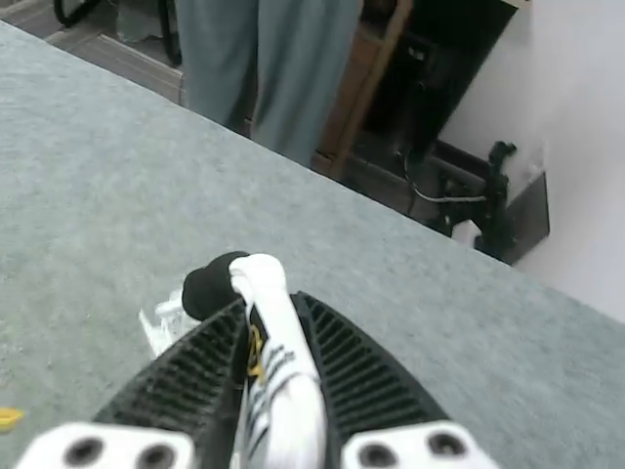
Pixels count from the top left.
- spatial distance the point at (150, 250) to the black-capped white pen at (275, 357): 14 inches
- the black-capped white pen at (275, 357) depth value: 4 inches
- nearer to lens (the point at (150, 250) / the point at (578, 118)): The point at (150, 250)
- foreground pick, the point at (491, 30) vs the point at (419, 80): The point at (491, 30)
- d(the point at (451, 120), the point at (491, 30)): 17 inches
- the point at (451, 120)/the point at (509, 308) farther from lens: The point at (451, 120)
